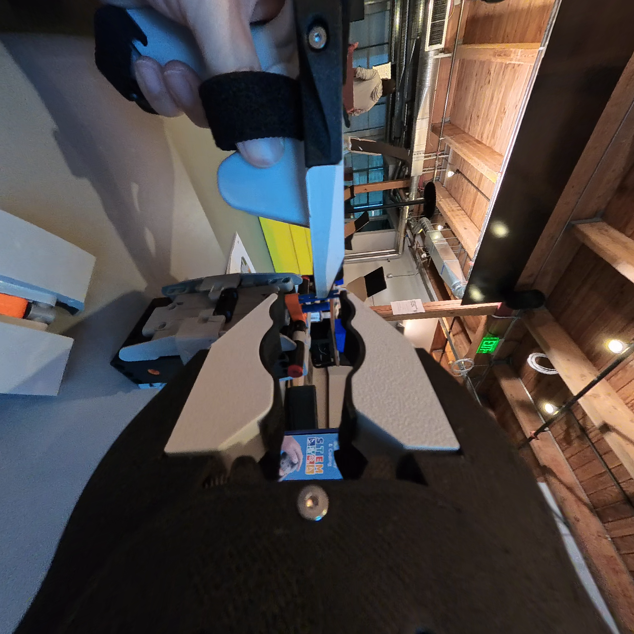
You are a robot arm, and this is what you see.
Input: From this vantage point, how far off is the point at column 483, row 199?
a: 3.5 m
b: 4.9 m
c: 2.4 m
Output: b: 4.9 m
Input: Would you say the point at column 330, row 276 lies more than 0.07 m from where the camera is?
a: No
b: Yes
Output: b: Yes
Input: Along the viewing direction, how far away is the point at column 604, row 453?
a: 1.5 m
b: 5.5 m
c: 10.5 m
d: 2.9 m
Output: d: 2.9 m
Input: Is the point at column 499, row 77 nearer to the point the photo was taken from than the point at column 72, row 589?
a: No
b: Yes
Output: a: No
